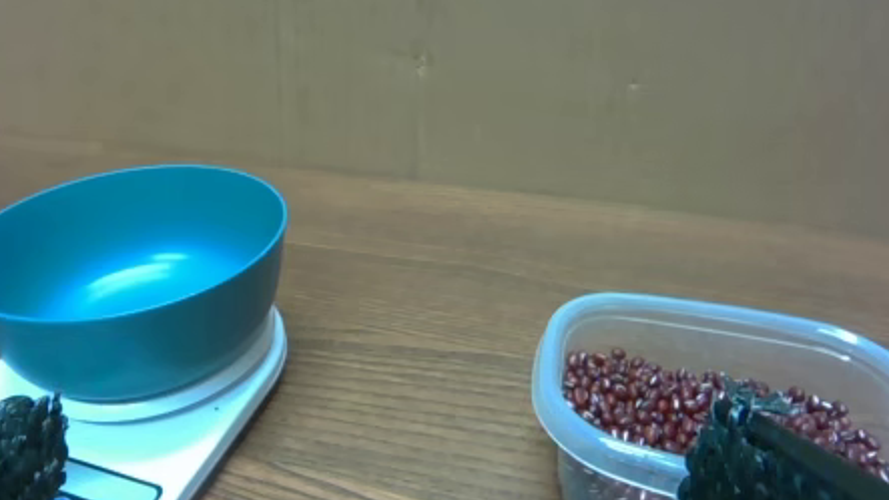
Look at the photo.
If this photo were flipped top to bottom, which half would the bowl seen at (117, 276) appear in, left or right?
Answer:
Left
Which side of centre, left or right, is the only one the part of the white scale seen at (147, 446) is present in?
Answer:
Left
